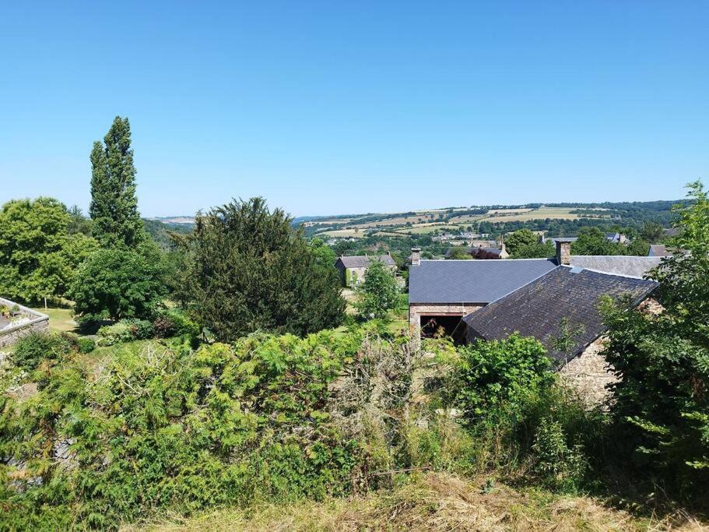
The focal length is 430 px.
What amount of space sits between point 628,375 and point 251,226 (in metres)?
19.4

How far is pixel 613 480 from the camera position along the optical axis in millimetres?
5980

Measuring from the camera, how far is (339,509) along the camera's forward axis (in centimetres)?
584

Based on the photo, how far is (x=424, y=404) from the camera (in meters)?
7.18

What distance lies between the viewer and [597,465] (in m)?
6.30

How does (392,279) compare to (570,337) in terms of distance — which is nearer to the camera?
(570,337)

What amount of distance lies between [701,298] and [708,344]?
628 millimetres

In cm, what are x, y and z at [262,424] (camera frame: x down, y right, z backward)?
(238, -138, -653)

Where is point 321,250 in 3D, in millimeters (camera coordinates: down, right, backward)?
(-2722, -5716, -76062)

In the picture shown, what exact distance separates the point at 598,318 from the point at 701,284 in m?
7.94

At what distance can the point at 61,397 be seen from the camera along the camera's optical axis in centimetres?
594

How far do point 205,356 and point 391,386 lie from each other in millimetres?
2972

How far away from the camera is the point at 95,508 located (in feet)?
19.2

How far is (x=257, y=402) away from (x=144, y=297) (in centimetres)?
2764

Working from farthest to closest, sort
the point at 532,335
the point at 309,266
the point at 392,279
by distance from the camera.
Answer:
the point at 392,279 > the point at 309,266 > the point at 532,335

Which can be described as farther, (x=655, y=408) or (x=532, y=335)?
(x=532, y=335)

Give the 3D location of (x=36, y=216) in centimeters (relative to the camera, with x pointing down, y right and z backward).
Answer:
(-415, -2685, -3678)

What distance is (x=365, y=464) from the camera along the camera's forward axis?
21.4ft

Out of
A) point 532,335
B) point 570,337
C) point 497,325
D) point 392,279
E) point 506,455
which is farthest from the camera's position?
point 392,279

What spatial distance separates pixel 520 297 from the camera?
18.2 metres

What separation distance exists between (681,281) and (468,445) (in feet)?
12.3

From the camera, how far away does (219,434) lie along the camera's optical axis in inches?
247

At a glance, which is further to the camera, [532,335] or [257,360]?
[532,335]
